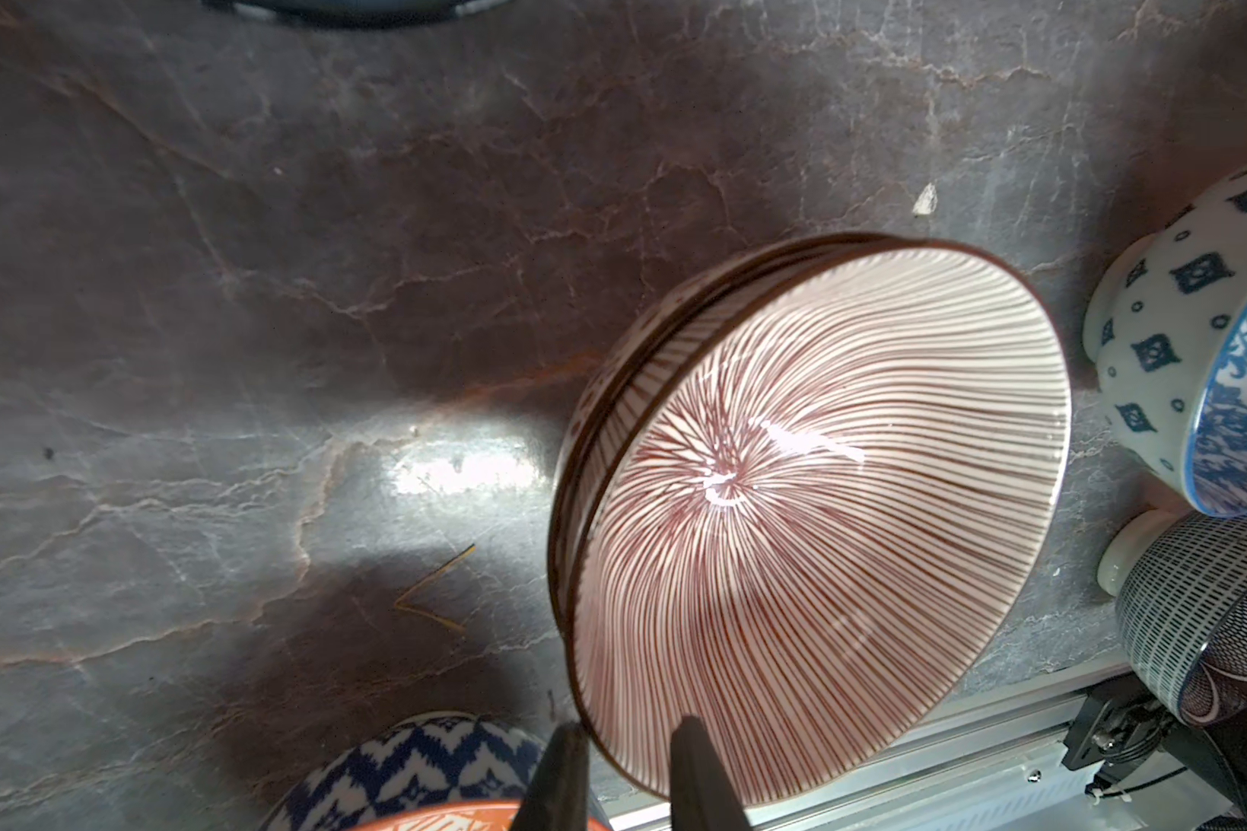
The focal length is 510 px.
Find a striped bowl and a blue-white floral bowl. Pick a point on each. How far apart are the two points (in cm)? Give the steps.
Striped bowl: at (815, 451), depth ≈ 13.9 cm
Blue-white floral bowl: at (1226, 318), depth ≈ 13.8 cm
Gap in the image plane ≈ 11.6 cm
Depth gap = 13.9 − 13.8 = 0.1 cm
Straight-line distance = √(gap in the image plane² + depth gap²) = √(11.6² + 0.1²) = 11.6 cm
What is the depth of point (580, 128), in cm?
12.2
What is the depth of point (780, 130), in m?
0.137
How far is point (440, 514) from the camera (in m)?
0.149
